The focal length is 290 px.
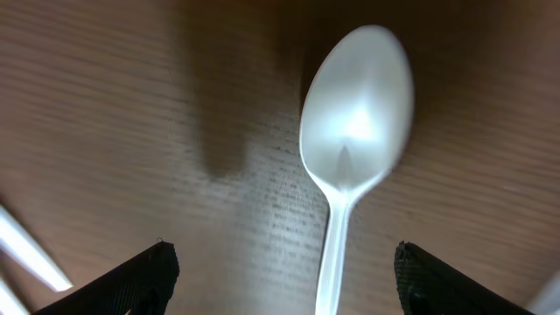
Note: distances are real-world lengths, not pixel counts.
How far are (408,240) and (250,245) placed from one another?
0.246 feet

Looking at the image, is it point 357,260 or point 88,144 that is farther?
point 357,260

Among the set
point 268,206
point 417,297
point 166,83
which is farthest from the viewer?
point 268,206

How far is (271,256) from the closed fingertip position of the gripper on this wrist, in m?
0.048

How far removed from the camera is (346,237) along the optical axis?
134 mm

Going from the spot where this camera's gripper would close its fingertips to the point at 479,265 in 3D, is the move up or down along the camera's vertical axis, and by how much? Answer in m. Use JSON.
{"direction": "down", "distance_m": 0.019}

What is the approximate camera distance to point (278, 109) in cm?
10.9

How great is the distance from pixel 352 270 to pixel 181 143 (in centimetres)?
10.2

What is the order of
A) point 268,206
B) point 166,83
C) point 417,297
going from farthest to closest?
point 268,206 → point 166,83 → point 417,297

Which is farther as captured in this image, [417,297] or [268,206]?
[268,206]

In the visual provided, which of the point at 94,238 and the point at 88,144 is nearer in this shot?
the point at 88,144

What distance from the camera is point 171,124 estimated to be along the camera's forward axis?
113 mm

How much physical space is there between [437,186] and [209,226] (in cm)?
10.3

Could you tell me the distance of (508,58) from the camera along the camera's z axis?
0.321 feet

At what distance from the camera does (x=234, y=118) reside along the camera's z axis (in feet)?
0.363

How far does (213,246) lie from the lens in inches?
5.48

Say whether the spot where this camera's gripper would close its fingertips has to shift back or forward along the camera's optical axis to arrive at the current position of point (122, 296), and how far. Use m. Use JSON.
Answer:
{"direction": "back", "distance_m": 0.029}

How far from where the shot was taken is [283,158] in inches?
4.62

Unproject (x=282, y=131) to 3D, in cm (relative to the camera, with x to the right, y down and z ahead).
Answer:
(0.0, -1.0, 11.2)

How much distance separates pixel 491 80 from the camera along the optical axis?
3.99 inches

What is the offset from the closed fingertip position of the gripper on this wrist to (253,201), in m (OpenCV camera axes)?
(-0.012, -0.014, 0.032)

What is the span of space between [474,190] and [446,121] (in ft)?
0.118

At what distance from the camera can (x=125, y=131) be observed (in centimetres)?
11.5

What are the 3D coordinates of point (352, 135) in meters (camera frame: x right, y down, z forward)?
(0.025, -0.008, 0.101)

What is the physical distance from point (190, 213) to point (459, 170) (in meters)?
0.119

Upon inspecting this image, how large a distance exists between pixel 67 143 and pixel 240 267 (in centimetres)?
9.6

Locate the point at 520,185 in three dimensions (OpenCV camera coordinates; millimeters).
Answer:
(101, 12, 119)
